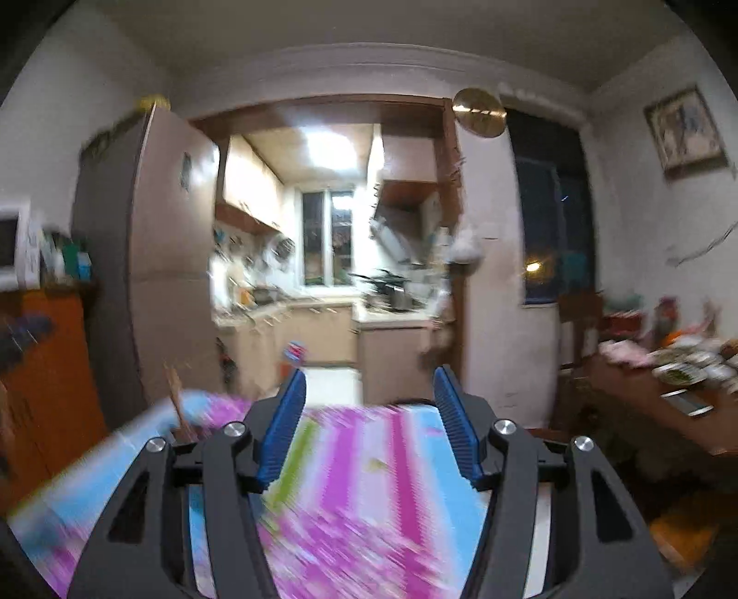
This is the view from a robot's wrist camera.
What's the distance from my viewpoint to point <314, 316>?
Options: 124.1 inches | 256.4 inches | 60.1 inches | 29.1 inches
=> 124.1 inches
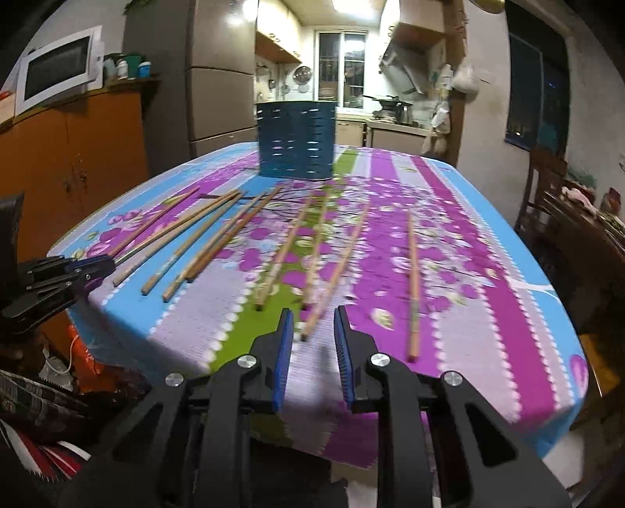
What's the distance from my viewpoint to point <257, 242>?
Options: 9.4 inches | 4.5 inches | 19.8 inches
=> 9.4 inches
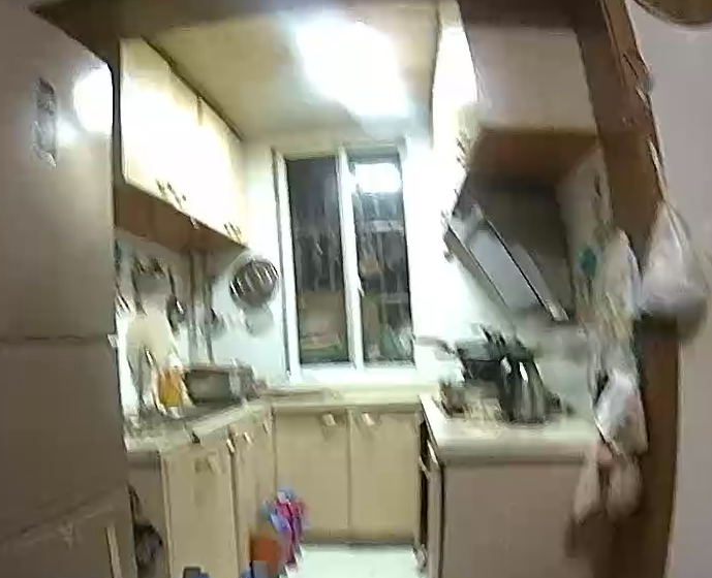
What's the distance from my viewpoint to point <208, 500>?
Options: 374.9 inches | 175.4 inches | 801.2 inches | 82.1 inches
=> 82.1 inches
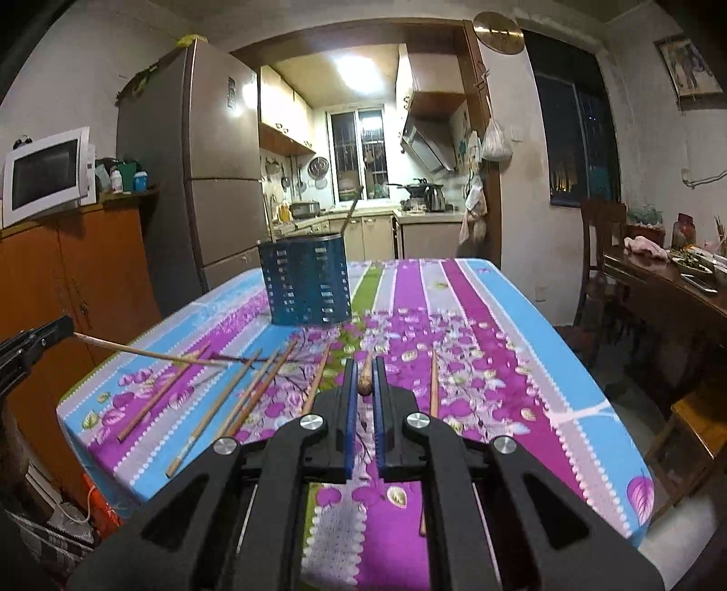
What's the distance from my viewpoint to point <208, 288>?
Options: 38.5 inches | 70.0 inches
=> 38.5 inches
